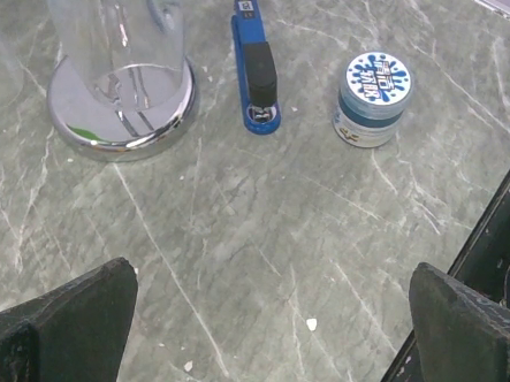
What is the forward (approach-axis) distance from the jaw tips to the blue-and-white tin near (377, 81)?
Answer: 29 cm.
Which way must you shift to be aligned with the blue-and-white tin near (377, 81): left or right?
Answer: Right.
